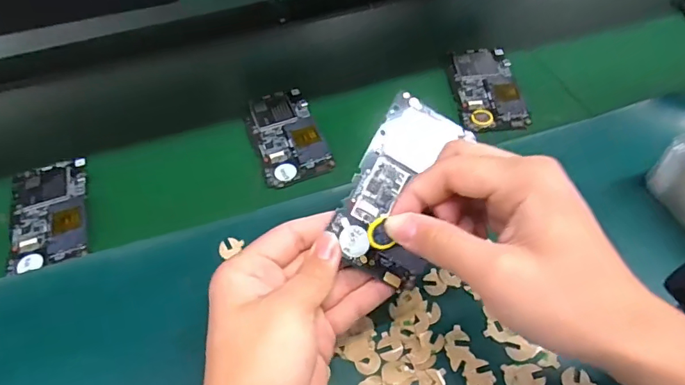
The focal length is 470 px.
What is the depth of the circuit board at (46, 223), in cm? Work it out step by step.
Edge pixels: (47, 165), (47, 265)
Actual size ≈ 9.0 cm
Size in pixels = 265 − 165 = 100 px
Depth = focal length × actual size / size in pixels = 470 × 9.0 / 100 = 42.3 cm
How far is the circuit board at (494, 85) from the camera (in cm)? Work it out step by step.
Edge pixels: (475, 49), (498, 130)
Actual size ≈ 8.8 cm
Size in pixels = √((498 − 475)² + (130 − 49)²) = 84 px
Depth = focal length × actual size / size in pixels = 470 × 8.8 / 84 = 49.2 cm
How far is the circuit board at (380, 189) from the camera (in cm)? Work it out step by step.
Edge pixels: (444, 115), (364, 272)
Actual size ≈ 11.6 cm
Size in pixels = √((444 − 364)² + (272 − 115)²) = 176 px
Depth = focal length × actual size / size in pixels = 470 × 11.6 / 176 = 31.0 cm
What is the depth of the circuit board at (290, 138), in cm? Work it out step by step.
Edge pixels: (271, 93), (303, 180)
Actual size ≈ 9.2 cm
Size in pixels = √((303 − 271)² + (180 − 93)²) = 93 px
Depth = focal length × actual size / size in pixels = 470 × 9.2 / 93 = 46.5 cm
